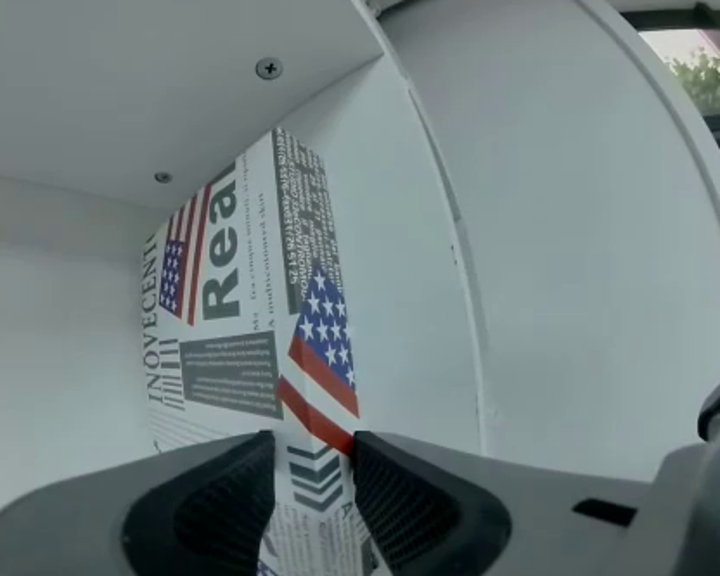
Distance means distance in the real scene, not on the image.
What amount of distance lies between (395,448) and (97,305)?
9.02 inches

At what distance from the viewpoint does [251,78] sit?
0.382 ft

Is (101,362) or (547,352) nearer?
(101,362)

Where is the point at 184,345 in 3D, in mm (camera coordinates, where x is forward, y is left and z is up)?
(114, 91, -29)

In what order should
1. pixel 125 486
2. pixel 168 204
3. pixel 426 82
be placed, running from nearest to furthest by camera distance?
pixel 125 486, pixel 168 204, pixel 426 82

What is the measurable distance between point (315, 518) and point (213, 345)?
0.086 meters

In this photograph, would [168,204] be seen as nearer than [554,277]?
Yes

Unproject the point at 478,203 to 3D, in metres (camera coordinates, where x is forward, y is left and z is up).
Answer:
(0.383, -0.180, 0.128)

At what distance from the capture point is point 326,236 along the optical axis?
115 millimetres

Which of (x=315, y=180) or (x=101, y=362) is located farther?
(x=101, y=362)

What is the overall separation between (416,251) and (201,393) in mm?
119

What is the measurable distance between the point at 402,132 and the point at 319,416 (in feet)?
0.406

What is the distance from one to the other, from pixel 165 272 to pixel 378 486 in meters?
0.155

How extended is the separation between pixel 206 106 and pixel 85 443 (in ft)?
0.828

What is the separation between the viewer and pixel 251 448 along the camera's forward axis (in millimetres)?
73

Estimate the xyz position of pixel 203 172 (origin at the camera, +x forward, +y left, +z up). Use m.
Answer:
(0.174, 0.119, 0.094)

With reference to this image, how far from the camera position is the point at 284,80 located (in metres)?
0.124

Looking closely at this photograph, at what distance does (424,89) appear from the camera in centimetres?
42.7

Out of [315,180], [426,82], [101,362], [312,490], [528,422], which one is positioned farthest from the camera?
[426,82]

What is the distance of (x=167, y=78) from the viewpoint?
0.313 ft

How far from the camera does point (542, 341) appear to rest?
0.336 meters

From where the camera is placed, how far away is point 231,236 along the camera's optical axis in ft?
0.346

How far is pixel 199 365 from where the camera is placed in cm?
10.8
